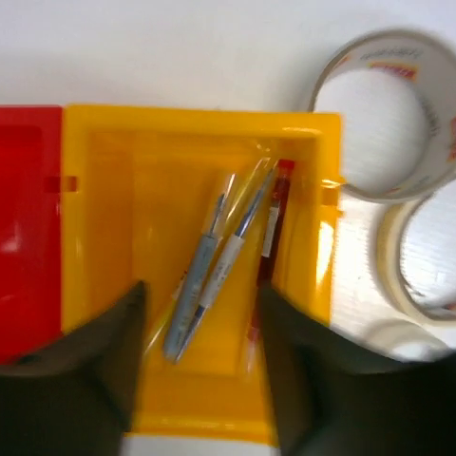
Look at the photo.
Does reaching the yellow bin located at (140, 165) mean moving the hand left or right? left
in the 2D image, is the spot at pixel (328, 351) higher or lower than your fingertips Lower.
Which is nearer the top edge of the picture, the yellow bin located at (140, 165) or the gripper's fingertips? The yellow bin located at (140, 165).
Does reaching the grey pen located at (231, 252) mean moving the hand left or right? right
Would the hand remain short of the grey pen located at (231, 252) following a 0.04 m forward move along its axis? Yes.
